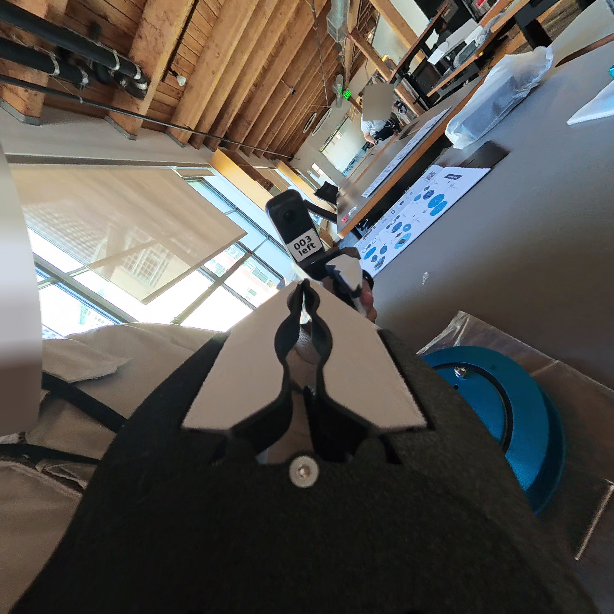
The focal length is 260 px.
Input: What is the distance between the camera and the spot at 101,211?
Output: 2.21 m
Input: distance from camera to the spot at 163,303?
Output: 2.35 m
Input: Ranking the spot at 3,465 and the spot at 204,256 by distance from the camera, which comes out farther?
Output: the spot at 204,256
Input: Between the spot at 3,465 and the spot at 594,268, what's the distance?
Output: 0.52 m
